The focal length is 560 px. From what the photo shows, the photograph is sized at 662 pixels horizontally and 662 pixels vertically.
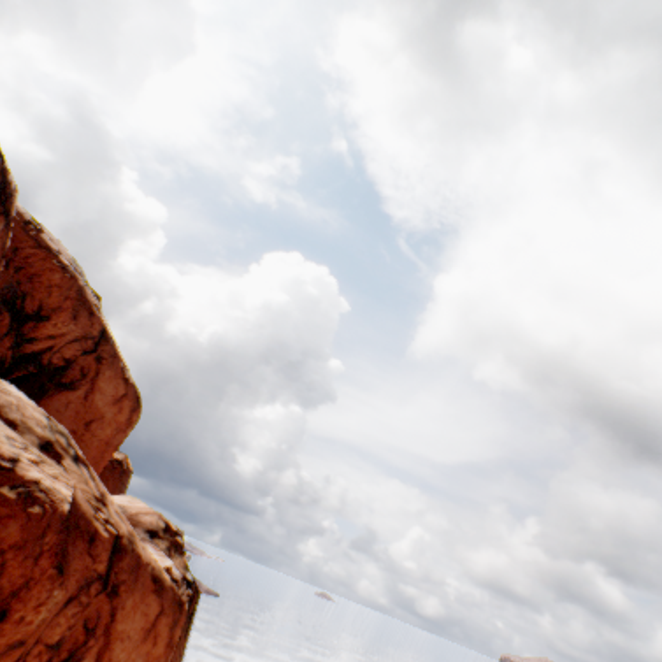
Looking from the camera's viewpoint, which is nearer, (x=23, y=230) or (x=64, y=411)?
(x=23, y=230)

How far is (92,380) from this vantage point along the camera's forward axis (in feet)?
105

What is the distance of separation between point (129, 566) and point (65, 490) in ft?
18.2

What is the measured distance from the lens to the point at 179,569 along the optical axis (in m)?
34.2

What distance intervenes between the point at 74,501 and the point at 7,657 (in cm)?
396

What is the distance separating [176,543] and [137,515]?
2833 mm

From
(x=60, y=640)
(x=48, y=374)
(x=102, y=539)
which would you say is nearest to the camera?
(x=60, y=640)

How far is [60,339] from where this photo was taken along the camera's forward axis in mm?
27634

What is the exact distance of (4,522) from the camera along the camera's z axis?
13007mm

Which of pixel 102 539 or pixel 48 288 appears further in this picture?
pixel 48 288

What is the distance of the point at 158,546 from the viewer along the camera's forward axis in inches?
1328

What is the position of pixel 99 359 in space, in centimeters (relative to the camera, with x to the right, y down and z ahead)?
(-1204, 152, 3222)

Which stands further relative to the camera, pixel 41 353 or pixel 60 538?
pixel 41 353

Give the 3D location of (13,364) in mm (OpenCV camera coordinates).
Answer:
(-13096, 1422, 25884)

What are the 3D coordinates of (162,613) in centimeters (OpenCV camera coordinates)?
(-596, 1046, 2186)

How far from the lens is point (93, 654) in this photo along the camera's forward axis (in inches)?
716

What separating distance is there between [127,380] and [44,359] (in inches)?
311

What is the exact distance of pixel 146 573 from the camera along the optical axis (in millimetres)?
20799

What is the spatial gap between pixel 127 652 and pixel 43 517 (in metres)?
8.60

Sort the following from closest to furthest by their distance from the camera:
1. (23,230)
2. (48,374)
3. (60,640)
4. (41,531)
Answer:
(41,531)
(60,640)
(23,230)
(48,374)

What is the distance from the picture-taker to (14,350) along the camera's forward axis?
84.7ft

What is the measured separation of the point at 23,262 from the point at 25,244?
803 millimetres

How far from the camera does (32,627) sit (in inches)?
537
